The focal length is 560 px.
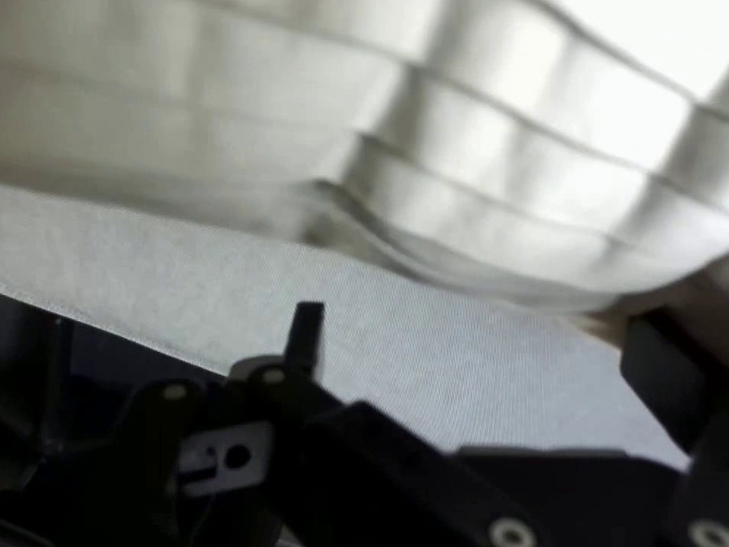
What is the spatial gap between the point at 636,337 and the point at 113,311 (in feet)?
0.866

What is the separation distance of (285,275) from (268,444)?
6.41 inches

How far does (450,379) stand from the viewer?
0.315 meters

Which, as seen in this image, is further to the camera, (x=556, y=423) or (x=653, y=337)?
(x=556, y=423)

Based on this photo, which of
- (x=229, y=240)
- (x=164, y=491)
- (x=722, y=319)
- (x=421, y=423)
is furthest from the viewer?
(x=421, y=423)

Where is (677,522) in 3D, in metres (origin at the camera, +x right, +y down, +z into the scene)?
(0.039, 0.032, 0.071)

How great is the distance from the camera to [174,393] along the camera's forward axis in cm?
10.7

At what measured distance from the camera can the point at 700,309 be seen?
0.133 meters

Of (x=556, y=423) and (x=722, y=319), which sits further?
(x=556, y=423)

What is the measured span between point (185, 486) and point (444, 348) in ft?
0.689

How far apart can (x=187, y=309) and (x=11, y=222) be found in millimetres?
95

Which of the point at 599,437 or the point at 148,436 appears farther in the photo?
the point at 599,437

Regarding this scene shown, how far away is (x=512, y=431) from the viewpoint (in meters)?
0.347

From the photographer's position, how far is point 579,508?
8.4 cm

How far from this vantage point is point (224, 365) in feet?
1.077

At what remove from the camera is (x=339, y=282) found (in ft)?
0.882

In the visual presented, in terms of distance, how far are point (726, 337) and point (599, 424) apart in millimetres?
222

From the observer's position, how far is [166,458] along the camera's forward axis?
0.297 feet

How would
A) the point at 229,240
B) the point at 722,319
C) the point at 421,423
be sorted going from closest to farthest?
the point at 722,319, the point at 229,240, the point at 421,423

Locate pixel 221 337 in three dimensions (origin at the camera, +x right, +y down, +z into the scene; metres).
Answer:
(-0.079, 0.036, 0.311)

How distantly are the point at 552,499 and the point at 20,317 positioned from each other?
1184 mm

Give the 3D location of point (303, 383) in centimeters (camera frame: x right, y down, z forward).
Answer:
(-1.3, 2.2, 11.5)

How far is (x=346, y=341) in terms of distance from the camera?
0.299 metres
